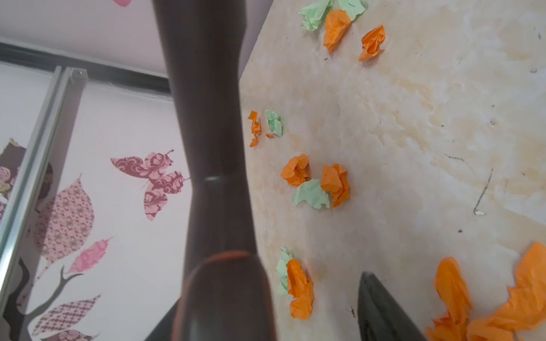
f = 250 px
Say how far the point at (449, 191) is from the point at (149, 158). I need it in cm.
Answer: 66.0
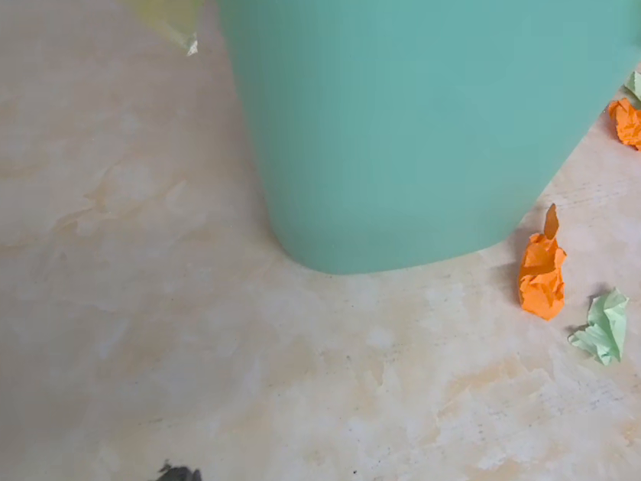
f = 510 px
Say how far the point at (328, 424) is from the point at (356, 456). I need it in cm.
Answer: 2.3
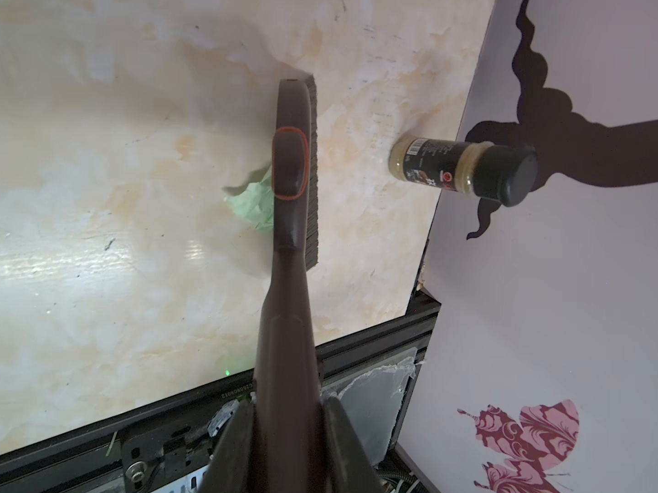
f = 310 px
Say how far the point at (247, 18) is from the point at (598, 266). I need it in cm.
Answer: 38.6
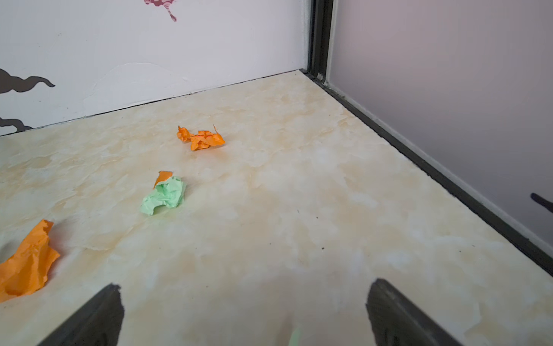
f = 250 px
Say how far the point at (22, 110) is from the point at (65, 271). I need it in cm.
Answer: 36.4
